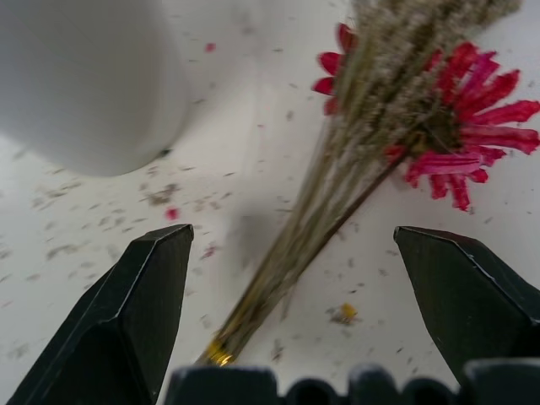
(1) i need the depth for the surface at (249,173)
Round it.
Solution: About 14 centimetres.
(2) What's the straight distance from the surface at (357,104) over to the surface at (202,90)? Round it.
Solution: About 8 centimetres.
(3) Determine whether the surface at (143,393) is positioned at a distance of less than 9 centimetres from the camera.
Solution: Yes.
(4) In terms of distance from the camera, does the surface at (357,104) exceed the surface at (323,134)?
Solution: No.
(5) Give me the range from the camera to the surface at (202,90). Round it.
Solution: About 15 centimetres.
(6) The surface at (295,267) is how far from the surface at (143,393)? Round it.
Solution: About 8 centimetres.
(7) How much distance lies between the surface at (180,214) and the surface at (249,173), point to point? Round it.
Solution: About 3 centimetres.
